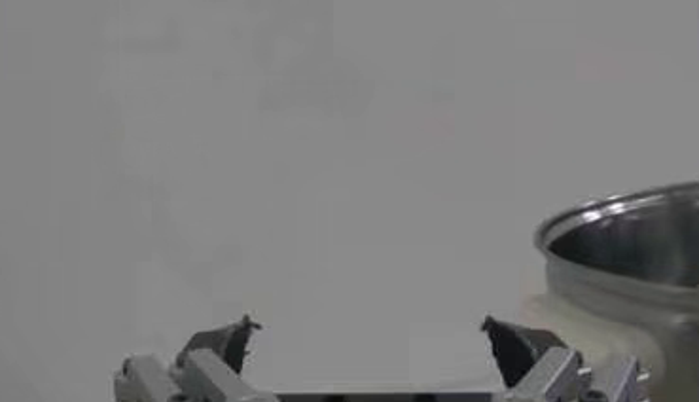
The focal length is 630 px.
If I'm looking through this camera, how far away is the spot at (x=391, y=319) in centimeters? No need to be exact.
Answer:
~68 cm
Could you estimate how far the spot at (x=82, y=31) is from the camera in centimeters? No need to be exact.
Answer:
~61 cm
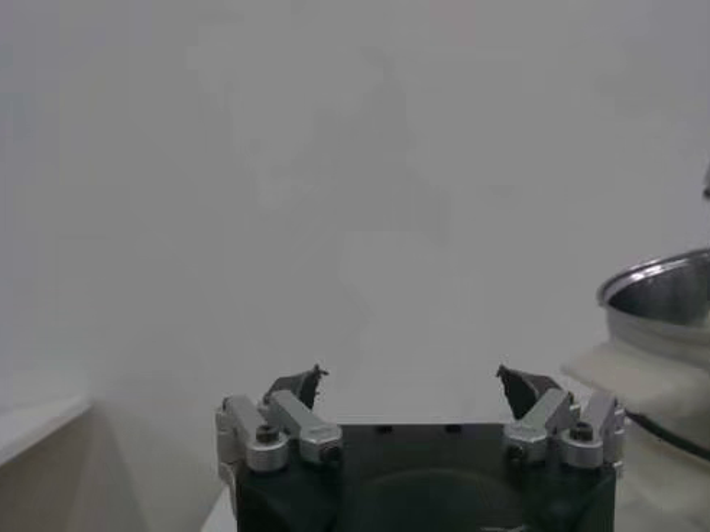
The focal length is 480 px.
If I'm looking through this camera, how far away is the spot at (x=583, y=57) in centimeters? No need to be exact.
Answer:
~60 cm
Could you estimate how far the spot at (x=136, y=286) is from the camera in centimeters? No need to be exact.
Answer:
~67 cm
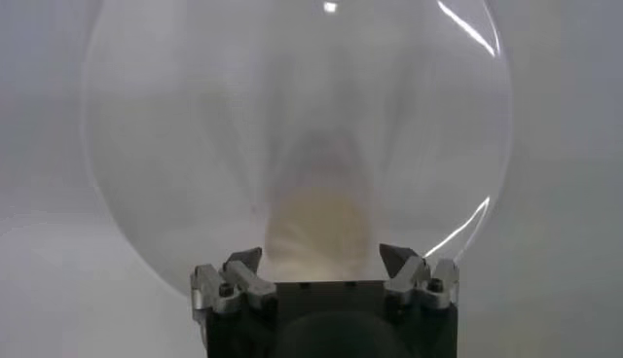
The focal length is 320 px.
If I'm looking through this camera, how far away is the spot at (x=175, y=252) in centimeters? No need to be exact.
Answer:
~24 cm
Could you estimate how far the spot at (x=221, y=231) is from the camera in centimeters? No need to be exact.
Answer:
~25 cm
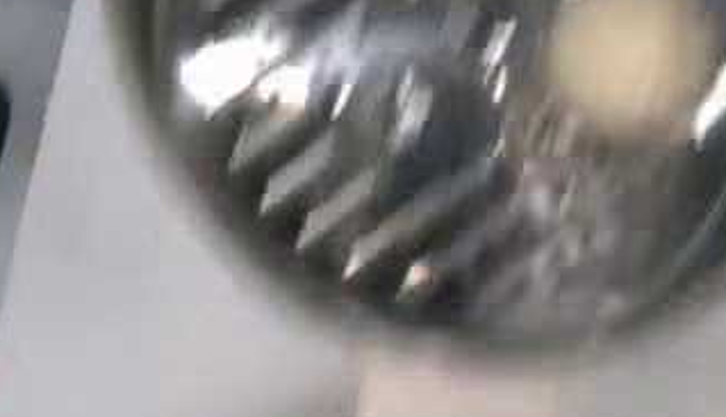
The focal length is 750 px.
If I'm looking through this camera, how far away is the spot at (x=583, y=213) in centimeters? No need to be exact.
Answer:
~35 cm
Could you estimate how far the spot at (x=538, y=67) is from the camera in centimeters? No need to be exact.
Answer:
~36 cm
